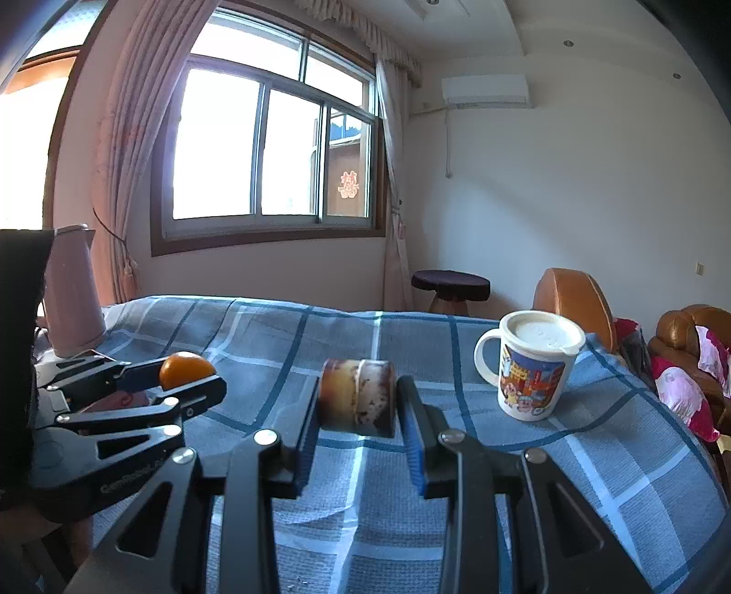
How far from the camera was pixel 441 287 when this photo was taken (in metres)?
1.953

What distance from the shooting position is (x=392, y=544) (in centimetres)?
13.2

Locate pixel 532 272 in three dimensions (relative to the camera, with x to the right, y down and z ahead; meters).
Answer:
(1.462, -0.340, 1.984)

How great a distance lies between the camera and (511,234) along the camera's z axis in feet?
6.645

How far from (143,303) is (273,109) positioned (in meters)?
1.553

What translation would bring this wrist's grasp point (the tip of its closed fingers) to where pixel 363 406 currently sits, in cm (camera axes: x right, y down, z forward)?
(0.1, -0.2, -2.9)

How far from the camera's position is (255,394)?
289 mm

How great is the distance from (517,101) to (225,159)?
2244 mm

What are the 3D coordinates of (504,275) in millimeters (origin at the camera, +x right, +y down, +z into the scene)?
(1265, -319, 2157)

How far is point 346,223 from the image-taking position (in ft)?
6.923

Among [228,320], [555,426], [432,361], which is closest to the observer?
[555,426]

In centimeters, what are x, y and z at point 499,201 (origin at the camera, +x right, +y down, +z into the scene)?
(120.3, -94.0, 201.5)

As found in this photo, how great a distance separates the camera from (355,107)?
179.7cm

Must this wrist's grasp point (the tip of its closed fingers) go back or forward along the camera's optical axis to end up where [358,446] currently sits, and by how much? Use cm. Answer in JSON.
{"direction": "forward", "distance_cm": 9.2}

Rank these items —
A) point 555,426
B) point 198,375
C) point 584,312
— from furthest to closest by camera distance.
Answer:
1. point 584,312
2. point 555,426
3. point 198,375

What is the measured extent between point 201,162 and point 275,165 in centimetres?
50.6

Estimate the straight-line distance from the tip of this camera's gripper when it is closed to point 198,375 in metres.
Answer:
0.104

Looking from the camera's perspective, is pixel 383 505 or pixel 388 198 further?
pixel 388 198

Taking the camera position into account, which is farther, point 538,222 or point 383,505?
point 538,222

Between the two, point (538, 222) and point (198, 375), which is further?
point (538, 222)

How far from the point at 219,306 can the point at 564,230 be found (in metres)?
2.390

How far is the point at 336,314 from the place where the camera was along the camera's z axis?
40.1 cm

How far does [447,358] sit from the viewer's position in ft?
1.110

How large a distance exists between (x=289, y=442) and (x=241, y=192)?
1.630 m

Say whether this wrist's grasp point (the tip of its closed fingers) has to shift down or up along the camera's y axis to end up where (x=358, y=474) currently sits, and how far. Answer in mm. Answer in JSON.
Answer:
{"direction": "down", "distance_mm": 87}

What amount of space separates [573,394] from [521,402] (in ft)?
0.277

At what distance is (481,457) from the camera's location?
0.064 m
